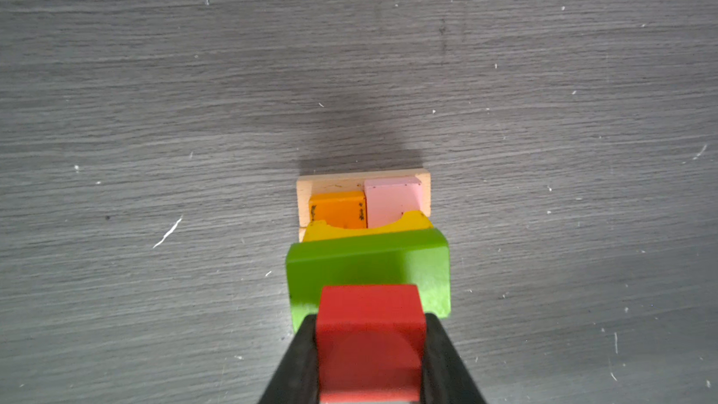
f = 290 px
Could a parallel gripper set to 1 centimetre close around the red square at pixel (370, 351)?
no
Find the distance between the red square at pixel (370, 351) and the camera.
roughly 82 millimetres
